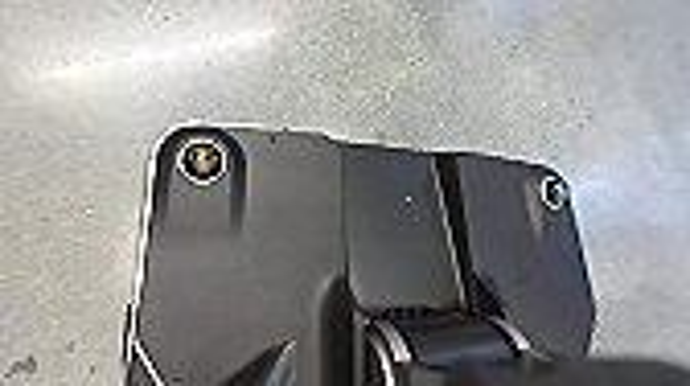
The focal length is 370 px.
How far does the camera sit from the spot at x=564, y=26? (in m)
1.163 m

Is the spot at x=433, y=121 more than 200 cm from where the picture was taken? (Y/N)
N

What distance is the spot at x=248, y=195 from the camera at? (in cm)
44.4 cm

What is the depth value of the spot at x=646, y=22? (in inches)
52.2 in

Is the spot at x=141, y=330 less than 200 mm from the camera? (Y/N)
N

